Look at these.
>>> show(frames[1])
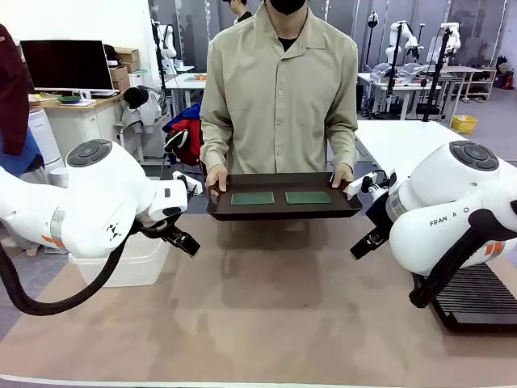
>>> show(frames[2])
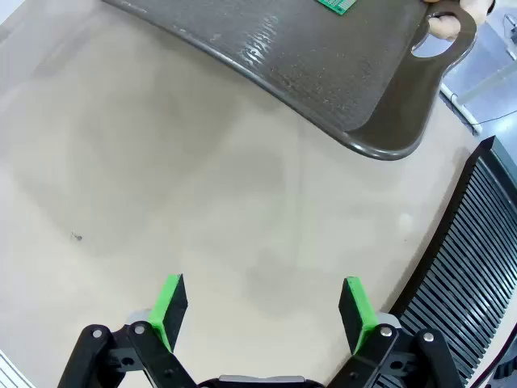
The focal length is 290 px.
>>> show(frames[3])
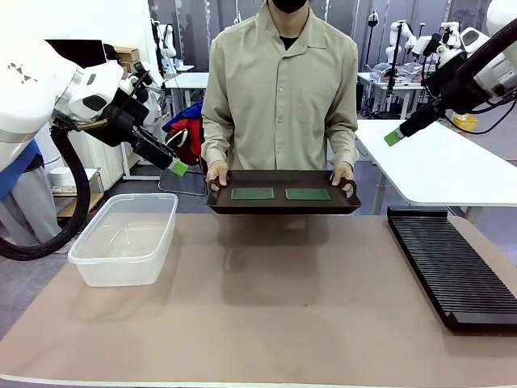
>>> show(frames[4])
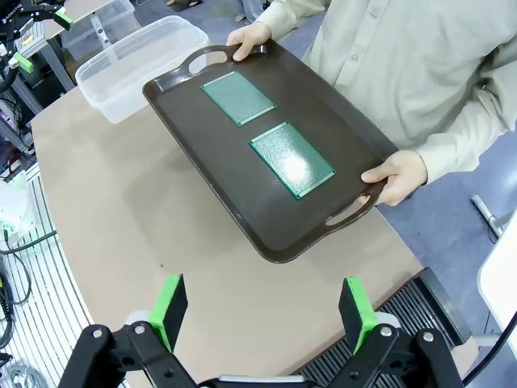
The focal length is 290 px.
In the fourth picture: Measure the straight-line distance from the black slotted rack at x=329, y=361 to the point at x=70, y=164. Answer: 70.1 centimeters.
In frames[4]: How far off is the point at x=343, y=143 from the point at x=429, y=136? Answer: 15.5 centimeters.
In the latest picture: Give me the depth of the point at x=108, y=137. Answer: 61.9 centimeters.
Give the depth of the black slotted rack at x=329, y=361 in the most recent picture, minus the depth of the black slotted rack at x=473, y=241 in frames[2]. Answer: 15.2 centimeters.
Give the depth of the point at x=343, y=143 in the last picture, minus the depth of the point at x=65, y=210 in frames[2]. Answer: 22.3 centimeters.
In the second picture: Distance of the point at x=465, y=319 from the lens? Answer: 26.5 centimeters.
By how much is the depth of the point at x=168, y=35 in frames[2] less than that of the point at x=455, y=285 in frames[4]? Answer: 106.7 centimeters.
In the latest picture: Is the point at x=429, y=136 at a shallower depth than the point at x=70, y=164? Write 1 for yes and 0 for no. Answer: 1
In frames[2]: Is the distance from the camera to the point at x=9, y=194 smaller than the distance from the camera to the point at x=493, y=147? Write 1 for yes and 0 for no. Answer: 1
